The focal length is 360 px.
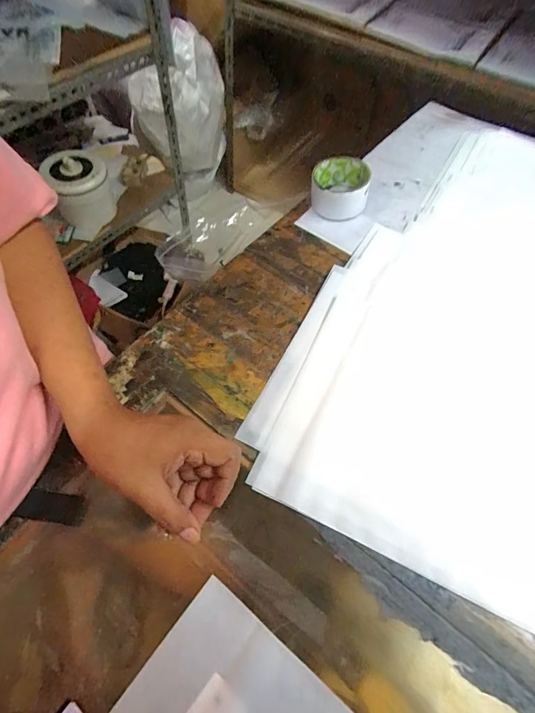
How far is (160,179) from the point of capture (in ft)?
3.86

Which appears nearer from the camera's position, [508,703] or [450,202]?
[508,703]

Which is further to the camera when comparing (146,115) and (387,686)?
(146,115)

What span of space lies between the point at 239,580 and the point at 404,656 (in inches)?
5.71

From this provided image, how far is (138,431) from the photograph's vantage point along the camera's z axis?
0.29m

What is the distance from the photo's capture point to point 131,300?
1.33 m

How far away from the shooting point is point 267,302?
45.3cm

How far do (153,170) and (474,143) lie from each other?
3.157 ft

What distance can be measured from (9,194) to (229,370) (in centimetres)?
24.7

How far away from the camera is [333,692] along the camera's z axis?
271mm

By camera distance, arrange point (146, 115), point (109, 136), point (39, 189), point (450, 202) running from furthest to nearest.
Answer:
point (109, 136), point (146, 115), point (450, 202), point (39, 189)

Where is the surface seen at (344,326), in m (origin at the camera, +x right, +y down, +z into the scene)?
(0.096, -0.037, 0.443)

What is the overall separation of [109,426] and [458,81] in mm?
1399

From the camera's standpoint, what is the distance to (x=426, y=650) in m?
0.29

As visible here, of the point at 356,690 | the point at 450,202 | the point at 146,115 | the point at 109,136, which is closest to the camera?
the point at 356,690

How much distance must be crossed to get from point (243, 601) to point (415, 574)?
15.1cm

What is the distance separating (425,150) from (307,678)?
73.9 centimetres

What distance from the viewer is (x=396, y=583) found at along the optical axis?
0.31 metres

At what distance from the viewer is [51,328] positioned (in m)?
0.30

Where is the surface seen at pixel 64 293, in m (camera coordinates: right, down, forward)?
(-0.186, -0.058, 0.327)

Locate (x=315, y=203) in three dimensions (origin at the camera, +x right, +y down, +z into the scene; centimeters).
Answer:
(7.0, -22.5, 52.3)

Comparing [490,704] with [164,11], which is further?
[164,11]

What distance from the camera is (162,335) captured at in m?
0.42
